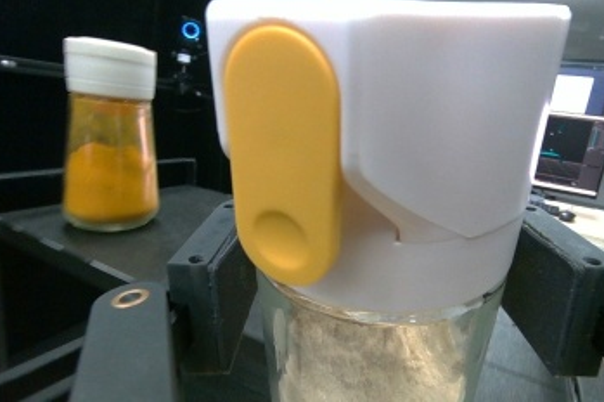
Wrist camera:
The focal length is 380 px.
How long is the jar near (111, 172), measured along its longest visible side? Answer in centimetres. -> About 12.6 centimetres.
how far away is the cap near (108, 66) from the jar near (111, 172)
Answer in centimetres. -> About 7.0 centimetres.
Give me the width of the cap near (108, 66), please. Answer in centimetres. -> About 3.5 centimetres.
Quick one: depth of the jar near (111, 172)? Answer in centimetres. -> About 25.4 centimetres.
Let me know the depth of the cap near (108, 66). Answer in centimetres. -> About 24.7 centimetres.
